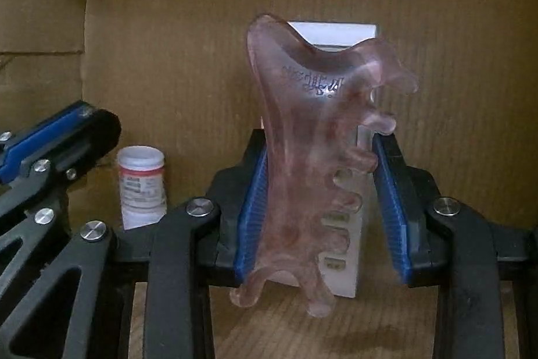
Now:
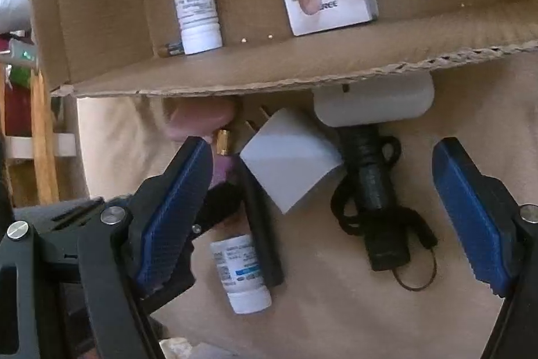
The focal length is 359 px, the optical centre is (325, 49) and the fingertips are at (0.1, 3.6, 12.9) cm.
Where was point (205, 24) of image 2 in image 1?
[144, 213]
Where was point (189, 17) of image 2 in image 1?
[127, 200]
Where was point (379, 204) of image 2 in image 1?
out of view
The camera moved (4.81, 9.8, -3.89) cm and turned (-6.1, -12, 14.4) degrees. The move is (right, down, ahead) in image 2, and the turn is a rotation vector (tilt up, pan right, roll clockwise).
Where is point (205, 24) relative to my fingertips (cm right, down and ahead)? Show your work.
Match in image 1: (144, 213)
Lens distortion: too large to triangulate
Depth ≈ 21.6 cm
Right of the camera ≈ -7.6 cm
Down from the camera ≈ -1.5 cm
From the fingertips = (right, down, depth) - fingertips = (-7.6, -1.5, 21.6) - (0.1, 3.6, 12.9) = (-7.7, -5.1, 8.7) cm
Between the fingers? no
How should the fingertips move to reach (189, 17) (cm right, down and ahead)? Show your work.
Match in image 1: (127, 200)
Lens distortion: too large to triangulate
Depth ≈ 21.4 cm
Right of the camera ≈ -8.6 cm
Down from the camera ≈ -2.0 cm
From the fingertips = (right, down, depth) - fingertips = (-8.6, -2.0, 21.4) - (0.1, 3.6, 12.9) = (-8.7, -5.6, 8.5) cm
Between the fingers? no
